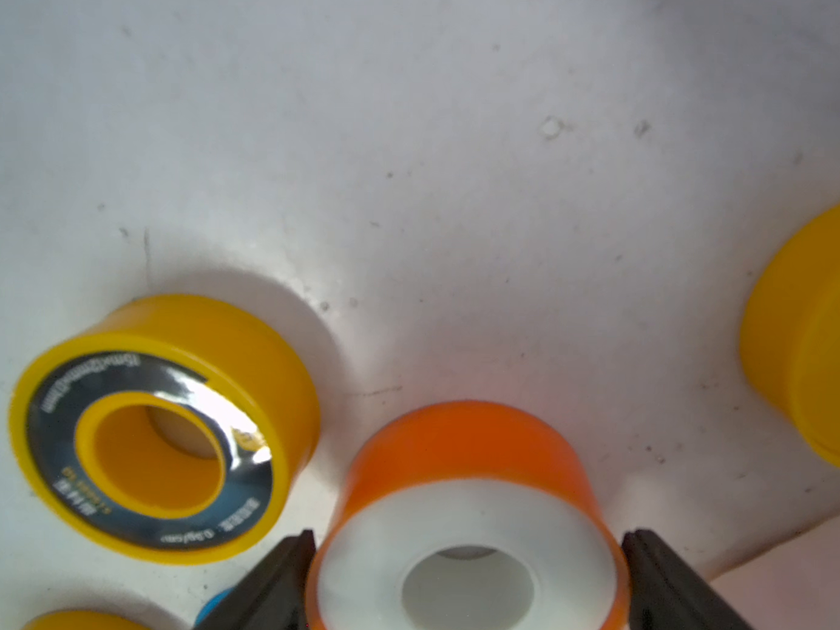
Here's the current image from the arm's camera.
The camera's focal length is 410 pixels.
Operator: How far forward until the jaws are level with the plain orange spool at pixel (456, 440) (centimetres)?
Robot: Looks like 0.6 cm.
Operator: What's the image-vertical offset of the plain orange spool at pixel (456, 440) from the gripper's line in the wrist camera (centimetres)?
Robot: Offset is 2.7 cm up.
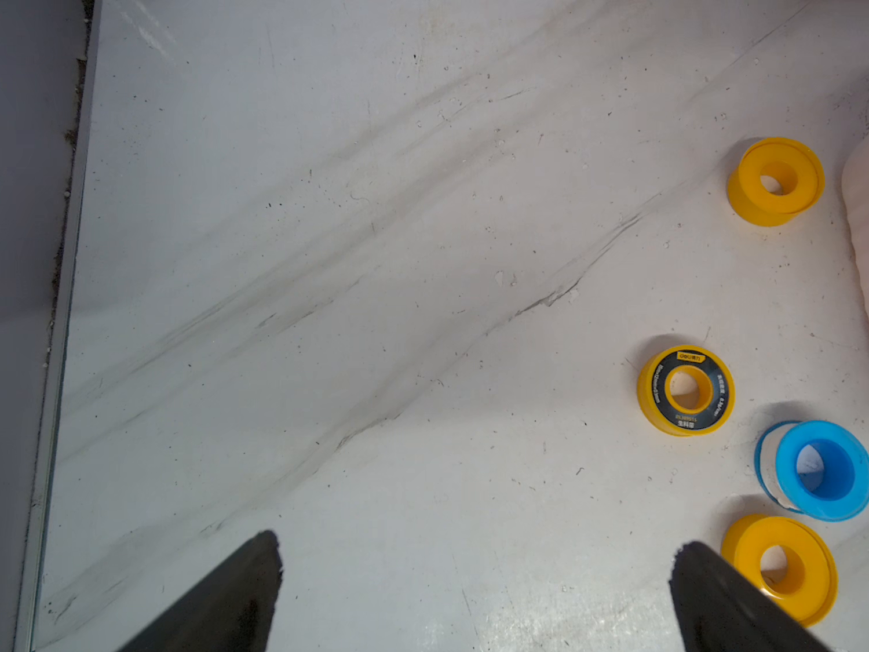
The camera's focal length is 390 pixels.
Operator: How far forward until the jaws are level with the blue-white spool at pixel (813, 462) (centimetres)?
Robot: Looks like 12.8 cm.
